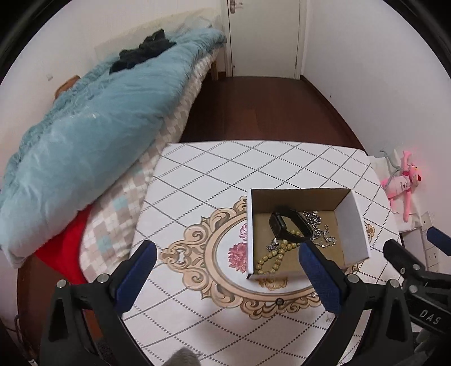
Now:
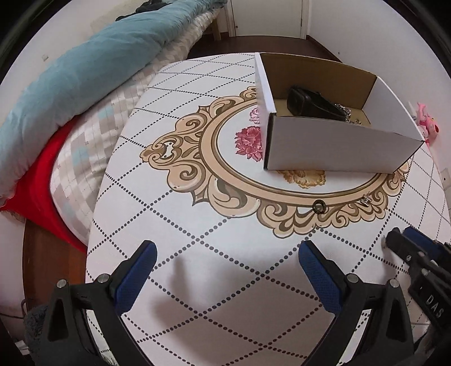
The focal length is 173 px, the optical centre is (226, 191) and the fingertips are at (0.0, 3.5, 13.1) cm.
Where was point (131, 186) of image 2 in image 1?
[157, 281]
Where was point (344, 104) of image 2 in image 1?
[318, 209]
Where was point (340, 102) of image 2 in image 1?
[315, 209]
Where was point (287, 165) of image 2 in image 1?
[262, 276]
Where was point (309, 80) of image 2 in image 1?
[289, 202]
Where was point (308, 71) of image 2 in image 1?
[288, 198]
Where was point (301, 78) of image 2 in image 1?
[282, 201]
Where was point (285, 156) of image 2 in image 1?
[261, 273]
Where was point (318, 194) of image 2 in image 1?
[280, 293]
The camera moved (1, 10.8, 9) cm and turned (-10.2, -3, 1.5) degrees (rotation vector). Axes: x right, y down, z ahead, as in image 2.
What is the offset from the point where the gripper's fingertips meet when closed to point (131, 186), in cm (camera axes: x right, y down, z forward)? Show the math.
Same point in image 1: (157, 281)
Lens distortion: too large to triangulate
Depth by eye ≈ 17.4 cm
Right of the camera ≈ -10.7 cm
Down from the camera ≈ -0.5 cm
From the fingertips = (right, down, depth) - fingertips = (-10.7, -0.5, 17.4) - (0.0, 3.5, 13.1) = (-10.7, -4.0, 4.3) cm
Between the fingers? no
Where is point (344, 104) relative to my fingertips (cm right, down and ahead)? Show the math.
Same point in image 1: (318, 209)
Lens distortion: too large to triangulate
Depth by eye ≈ 18.5 cm
Right of the camera ≈ 17.0 cm
Down from the camera ≈ -12.6 cm
From the fingertips = (right, down, depth) - fingertips = (17.0, -12.6, 18.5) - (0.0, 3.5, 13.1) = (17.0, -16.1, 5.4) cm
Between the fingers? no
